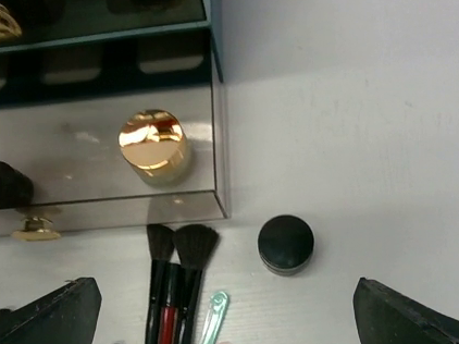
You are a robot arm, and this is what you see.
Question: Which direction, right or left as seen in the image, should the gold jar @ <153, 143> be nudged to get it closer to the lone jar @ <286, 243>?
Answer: right

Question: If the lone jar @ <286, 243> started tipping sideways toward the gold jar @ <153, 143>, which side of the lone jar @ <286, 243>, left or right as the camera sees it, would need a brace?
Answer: left

